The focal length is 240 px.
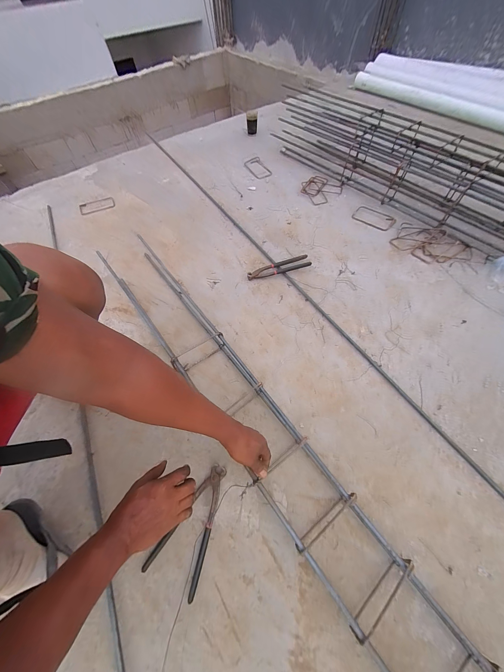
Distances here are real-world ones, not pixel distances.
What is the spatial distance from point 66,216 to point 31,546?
1.297 metres

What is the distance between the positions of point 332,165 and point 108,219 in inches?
44.59

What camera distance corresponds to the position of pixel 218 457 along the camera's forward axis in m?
0.563

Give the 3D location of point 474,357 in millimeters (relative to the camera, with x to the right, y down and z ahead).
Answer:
(615, 59, 659)

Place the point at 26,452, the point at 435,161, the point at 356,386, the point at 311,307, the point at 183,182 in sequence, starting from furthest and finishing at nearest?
the point at 183,182, the point at 435,161, the point at 311,307, the point at 356,386, the point at 26,452

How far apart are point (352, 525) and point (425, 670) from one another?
0.203 metres

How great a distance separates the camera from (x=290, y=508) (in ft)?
1.669

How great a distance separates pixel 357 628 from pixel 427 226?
1154mm

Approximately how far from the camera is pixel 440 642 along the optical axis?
1.345 feet

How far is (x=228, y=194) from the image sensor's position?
46.72 inches

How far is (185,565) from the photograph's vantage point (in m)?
0.475

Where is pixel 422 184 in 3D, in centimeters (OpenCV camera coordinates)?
(74.5, -66.1, 103.9)

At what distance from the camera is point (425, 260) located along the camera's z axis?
86.0 centimetres

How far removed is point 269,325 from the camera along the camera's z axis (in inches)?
29.35

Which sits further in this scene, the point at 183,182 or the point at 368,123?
the point at 183,182

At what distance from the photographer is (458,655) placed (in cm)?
39.9

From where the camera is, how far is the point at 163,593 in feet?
1.500

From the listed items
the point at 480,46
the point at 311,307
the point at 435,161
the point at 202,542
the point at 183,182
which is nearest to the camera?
the point at 202,542

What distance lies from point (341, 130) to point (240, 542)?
1667 mm

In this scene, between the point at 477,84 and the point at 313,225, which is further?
the point at 477,84

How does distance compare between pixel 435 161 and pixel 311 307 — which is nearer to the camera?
pixel 311 307

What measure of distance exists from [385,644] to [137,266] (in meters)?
1.158

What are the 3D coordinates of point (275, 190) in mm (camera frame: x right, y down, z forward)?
(116, -707, 1159)
